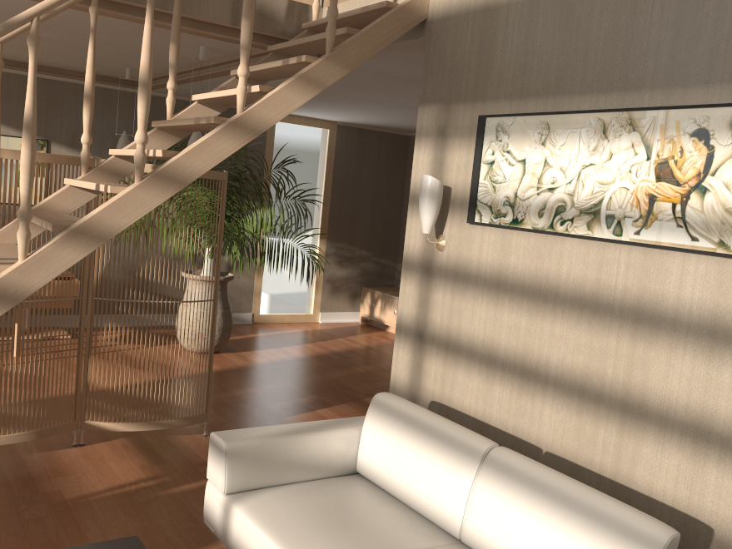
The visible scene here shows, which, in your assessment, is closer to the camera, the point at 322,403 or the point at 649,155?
the point at 649,155

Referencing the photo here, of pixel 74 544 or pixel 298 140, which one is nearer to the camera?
pixel 74 544

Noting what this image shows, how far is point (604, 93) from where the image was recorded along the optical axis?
2.77 m

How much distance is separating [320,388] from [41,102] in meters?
3.78

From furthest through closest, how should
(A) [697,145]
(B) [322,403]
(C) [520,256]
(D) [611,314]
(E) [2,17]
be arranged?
(B) [322,403], (E) [2,17], (C) [520,256], (D) [611,314], (A) [697,145]

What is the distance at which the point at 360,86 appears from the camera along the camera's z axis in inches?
222

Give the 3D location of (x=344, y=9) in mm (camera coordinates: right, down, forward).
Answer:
(-127, -1558, 4324)

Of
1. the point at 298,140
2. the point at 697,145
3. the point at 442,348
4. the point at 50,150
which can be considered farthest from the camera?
the point at 298,140

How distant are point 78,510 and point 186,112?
82.2 inches

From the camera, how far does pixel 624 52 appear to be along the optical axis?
270cm

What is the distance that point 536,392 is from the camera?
3.03m

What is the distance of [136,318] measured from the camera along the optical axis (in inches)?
302

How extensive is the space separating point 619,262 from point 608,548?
3.38 ft

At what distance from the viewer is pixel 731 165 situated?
2343mm

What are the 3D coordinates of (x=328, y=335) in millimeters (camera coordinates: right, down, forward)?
(-414, 676, 8173)

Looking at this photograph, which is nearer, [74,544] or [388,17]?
[74,544]

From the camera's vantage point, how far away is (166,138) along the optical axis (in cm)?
397

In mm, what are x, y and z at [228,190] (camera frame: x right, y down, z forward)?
(-1266, -772, 6805)

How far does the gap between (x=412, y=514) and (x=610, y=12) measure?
80.3 inches

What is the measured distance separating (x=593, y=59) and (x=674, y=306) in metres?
1.00

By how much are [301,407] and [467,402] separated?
2281 millimetres

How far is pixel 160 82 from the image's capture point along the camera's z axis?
6.87 meters

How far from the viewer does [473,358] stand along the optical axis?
3.34m
